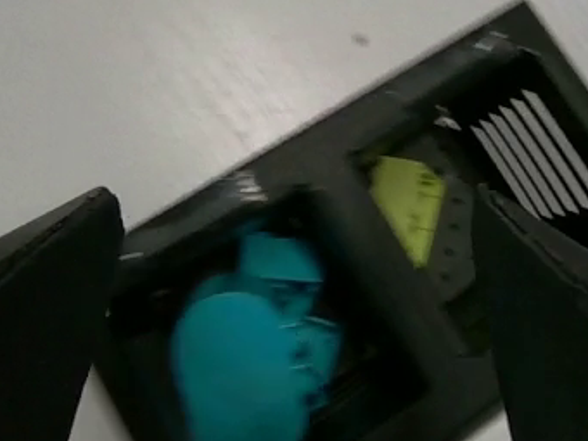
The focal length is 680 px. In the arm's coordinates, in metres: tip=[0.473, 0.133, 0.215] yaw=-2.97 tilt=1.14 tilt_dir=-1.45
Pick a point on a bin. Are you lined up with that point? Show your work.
Bin: at (341, 225)
Going straight down, the gripper lands at: (272, 248)
Offset right in the image ≈ 0.020 m
Offset up in the image ≈ 0.004 m
Image right, in the arm's axes = (cos(yaw), sin(yaw)) = (cos(-2.97), sin(-2.97)) = (-0.985, -0.171)
Image up, in the arm's axes = (-sin(yaw), cos(yaw)) = (0.171, -0.985)
Move = offset right × image right + offset up × image up = 0.020 × (-0.985, -0.171) + 0.004 × (0.171, -0.985) = (-0.019, -0.007) m
Target = tip + move = (0.473, 0.133) + (-0.019, -0.007) = (0.454, 0.126) m
Distance to move = √((-0.019)² + (-0.007)²) = 0.02025 m
Lined up (within 0.02 m)? 0.02025 ≥ 0.02, so no
